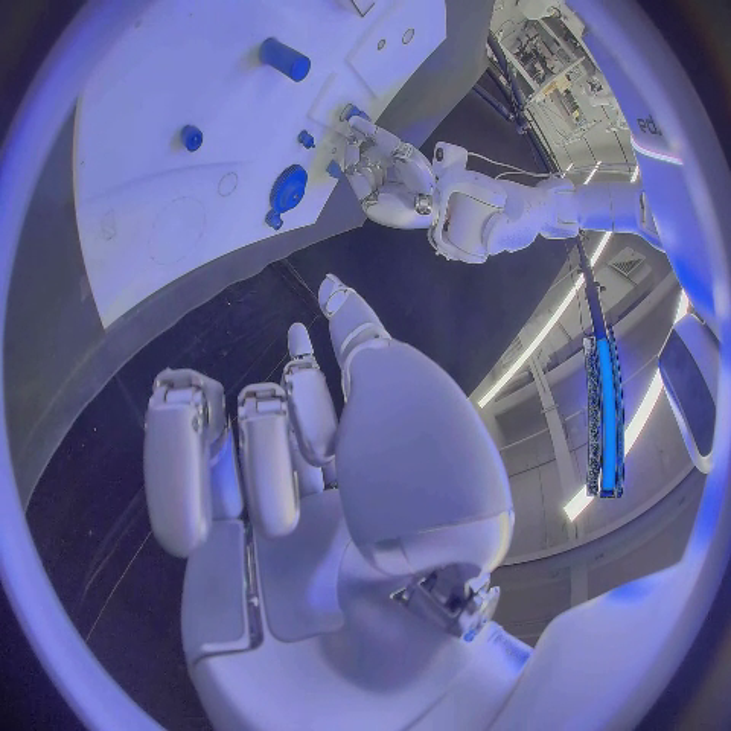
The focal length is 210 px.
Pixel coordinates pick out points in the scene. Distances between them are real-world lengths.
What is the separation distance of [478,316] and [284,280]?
109.0 cm

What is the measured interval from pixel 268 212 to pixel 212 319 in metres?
0.56

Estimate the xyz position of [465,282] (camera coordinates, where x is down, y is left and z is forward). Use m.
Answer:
(-0.379, -0.603, 1.047)

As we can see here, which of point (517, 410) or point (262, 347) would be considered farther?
point (517, 410)

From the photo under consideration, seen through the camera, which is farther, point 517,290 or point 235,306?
point 517,290

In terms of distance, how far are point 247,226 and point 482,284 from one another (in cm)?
121.5

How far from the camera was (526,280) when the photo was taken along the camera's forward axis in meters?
1.02

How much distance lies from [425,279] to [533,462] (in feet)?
8.23

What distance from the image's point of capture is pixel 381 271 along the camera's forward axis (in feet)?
3.41

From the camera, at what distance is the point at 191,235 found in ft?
0.49

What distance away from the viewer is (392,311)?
1.10 meters

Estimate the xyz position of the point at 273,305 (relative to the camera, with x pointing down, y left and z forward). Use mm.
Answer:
(-202, 361, 803)

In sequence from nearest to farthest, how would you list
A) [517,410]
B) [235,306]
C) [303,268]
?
[235,306] → [303,268] → [517,410]

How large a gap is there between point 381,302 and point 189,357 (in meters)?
0.91

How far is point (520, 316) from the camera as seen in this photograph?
1.09 metres

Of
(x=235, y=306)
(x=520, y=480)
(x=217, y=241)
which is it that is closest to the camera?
(x=217, y=241)

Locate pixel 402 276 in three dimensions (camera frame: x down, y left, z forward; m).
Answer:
(-0.383, -0.232, 1.050)

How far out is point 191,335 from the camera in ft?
1.89

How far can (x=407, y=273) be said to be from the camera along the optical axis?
104.3cm

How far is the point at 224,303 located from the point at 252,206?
1.924 feet

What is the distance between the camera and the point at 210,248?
0.19m

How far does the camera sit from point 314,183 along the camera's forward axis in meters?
0.29

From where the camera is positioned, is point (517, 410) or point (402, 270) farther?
point (517, 410)
